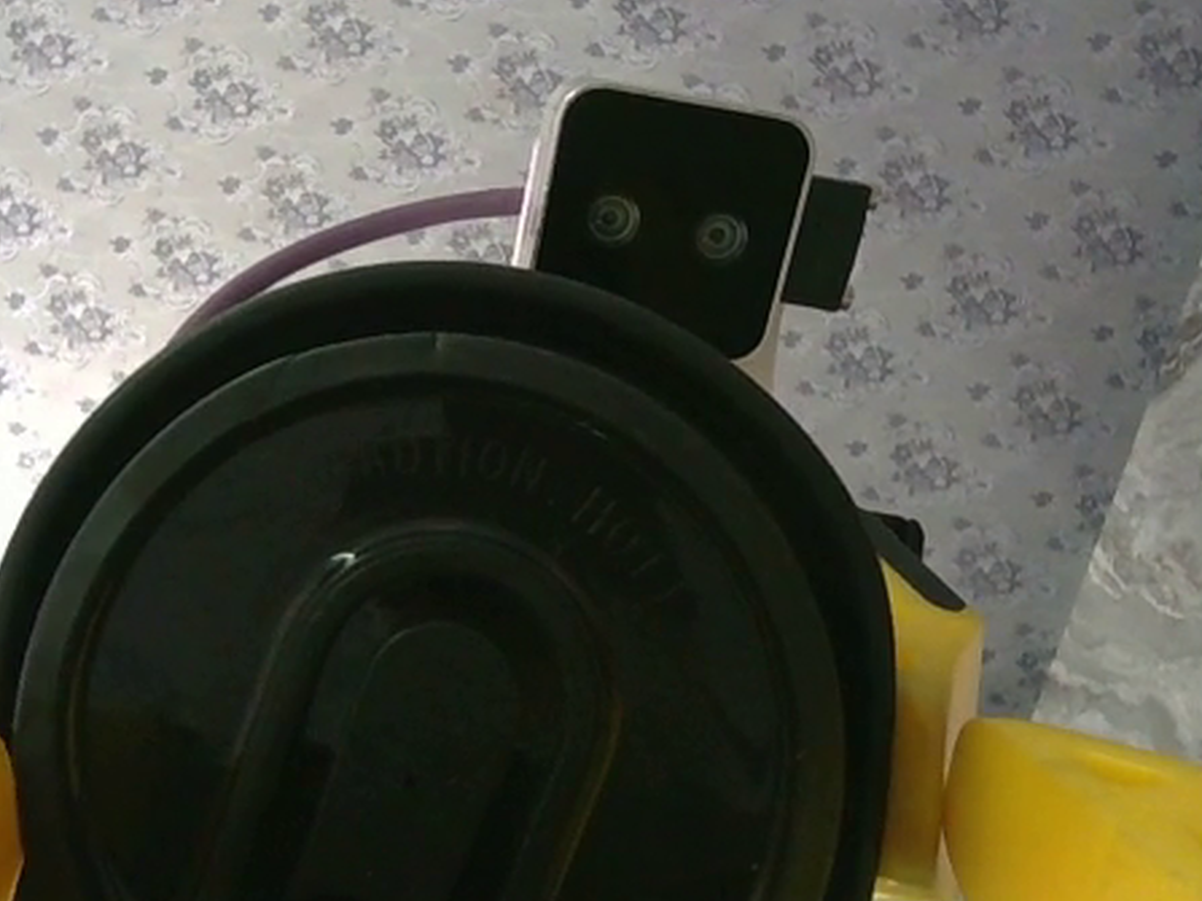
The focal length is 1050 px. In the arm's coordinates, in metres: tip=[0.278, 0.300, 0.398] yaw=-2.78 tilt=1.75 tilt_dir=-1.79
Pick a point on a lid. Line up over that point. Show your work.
Lid: at (445, 676)
Going straight down, the gripper lands at: (483, 778)
Offset right in the image ≈ 0.007 m, ignoring height (the point only appears left of the landing spot because of the viewpoint)
Offset up in the image ≈ -0.001 m
Image right, in the arm's axes = (cos(yaw), sin(yaw)) = (cos(-2.78), sin(-2.78)) = (-0.935, -0.354)
Image up, in the arm's axes = (-sin(yaw), cos(yaw)) = (0.354, -0.935)
Move = offset right × image right + offset up × image up = 0.007 × (-0.935, -0.354) + (-0.001) × (0.354, -0.935) = (-0.007, -0.002) m
Target = tip + move = (0.278, 0.300) + (-0.007, -0.002) = (0.271, 0.298) m
Length of the move = √((-0.007)² + (-0.002)²) = 0.007 m
Lined up before moving (within 0.02 m)? 0.007 < 0.02, so yes
